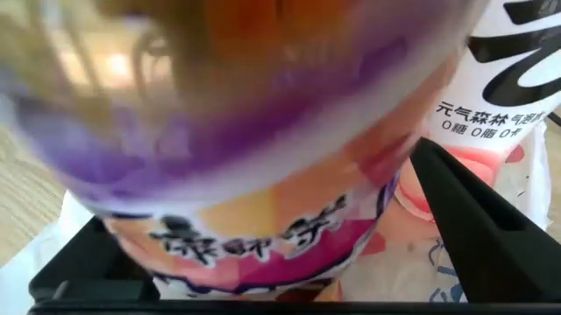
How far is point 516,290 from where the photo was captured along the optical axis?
6.9cm

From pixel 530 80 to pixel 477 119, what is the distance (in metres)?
0.02

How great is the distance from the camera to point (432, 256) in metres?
0.15

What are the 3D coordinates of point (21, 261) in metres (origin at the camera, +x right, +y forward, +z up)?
(-0.115, 0.129, -0.046)

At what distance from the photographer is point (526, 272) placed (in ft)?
0.22

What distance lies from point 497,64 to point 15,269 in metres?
0.20

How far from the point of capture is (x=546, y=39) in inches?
2.71

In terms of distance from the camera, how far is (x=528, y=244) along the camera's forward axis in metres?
0.07

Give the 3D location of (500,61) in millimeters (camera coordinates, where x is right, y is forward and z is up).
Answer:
(58, 76, 25)

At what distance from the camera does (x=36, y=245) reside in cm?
13.6

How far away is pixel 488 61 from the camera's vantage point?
0.08m

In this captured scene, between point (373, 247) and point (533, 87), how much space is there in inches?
4.35

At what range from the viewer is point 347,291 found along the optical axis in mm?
155

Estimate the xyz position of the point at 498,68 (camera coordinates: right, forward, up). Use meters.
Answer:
(0.059, 0.077, 0.024)

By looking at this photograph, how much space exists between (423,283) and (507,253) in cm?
8.8

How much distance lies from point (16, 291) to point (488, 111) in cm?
19.2

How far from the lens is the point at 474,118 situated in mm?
92
